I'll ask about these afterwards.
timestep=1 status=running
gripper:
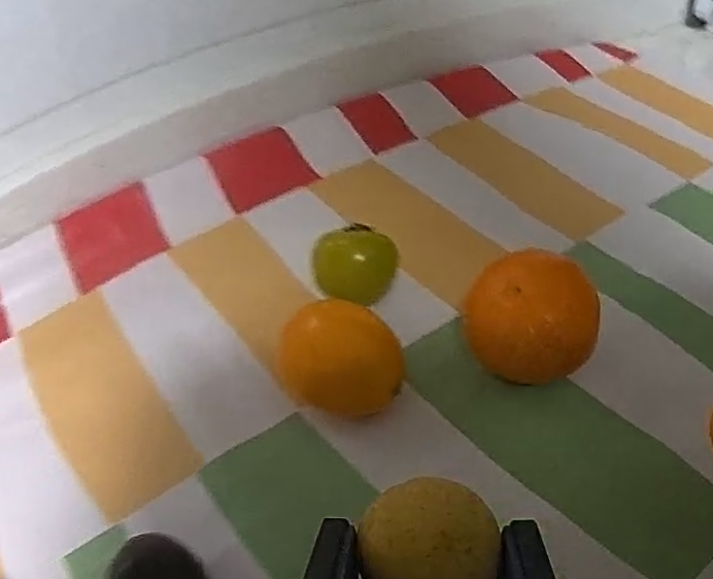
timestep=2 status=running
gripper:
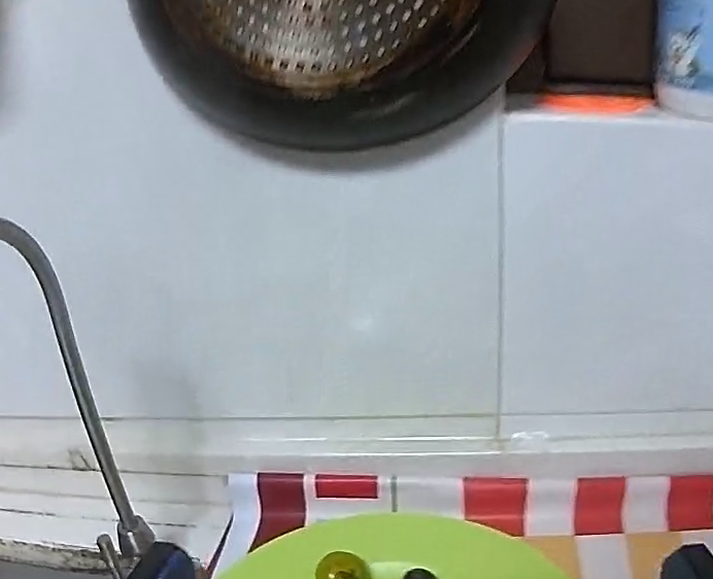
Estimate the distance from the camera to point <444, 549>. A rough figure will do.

roughly 340 mm

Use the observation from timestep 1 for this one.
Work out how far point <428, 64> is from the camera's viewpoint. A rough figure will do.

roughly 343 mm

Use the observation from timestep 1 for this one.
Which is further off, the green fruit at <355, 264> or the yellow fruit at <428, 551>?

the green fruit

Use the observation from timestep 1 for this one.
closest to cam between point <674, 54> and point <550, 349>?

point <550, 349>

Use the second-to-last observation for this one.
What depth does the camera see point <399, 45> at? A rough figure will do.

roughly 329 mm

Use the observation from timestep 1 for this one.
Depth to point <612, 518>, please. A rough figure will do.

roughly 151 mm

